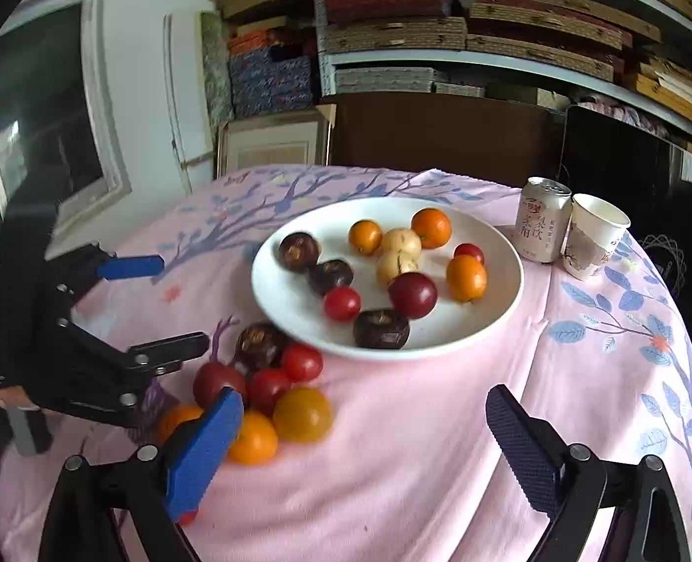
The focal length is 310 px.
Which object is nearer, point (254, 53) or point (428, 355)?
point (428, 355)

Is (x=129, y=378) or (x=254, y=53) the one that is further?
(x=254, y=53)

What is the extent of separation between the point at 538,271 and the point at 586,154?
76.4cm

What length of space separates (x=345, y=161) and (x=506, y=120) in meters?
0.653

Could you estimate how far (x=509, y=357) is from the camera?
210mm

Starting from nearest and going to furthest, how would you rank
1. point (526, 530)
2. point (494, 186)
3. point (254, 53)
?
point (526, 530), point (494, 186), point (254, 53)

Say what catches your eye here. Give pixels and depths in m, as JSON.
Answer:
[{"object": "drink can", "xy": [542, 226], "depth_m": 0.280}, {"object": "white plate", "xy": [502, 308], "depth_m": 0.216}, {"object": "paper cup", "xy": [594, 243], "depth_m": 0.240}, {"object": "dark red plum", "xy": [412, 295], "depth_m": 0.230}]

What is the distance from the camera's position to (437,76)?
945 millimetres

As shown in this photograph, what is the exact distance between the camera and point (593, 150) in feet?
2.146

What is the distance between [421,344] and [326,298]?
8.4 centimetres

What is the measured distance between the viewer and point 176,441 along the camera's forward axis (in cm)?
7.2

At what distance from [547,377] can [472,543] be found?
0.445 feet

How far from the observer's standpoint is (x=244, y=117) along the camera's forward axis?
1334 millimetres

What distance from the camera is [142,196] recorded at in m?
1.155

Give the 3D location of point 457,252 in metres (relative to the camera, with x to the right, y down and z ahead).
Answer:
(0.108, -0.029, 0.284)

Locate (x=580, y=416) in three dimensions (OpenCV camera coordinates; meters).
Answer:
(0.165, 0.093, 0.152)

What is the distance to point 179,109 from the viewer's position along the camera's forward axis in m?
1.149

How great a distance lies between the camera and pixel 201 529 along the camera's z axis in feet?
0.414
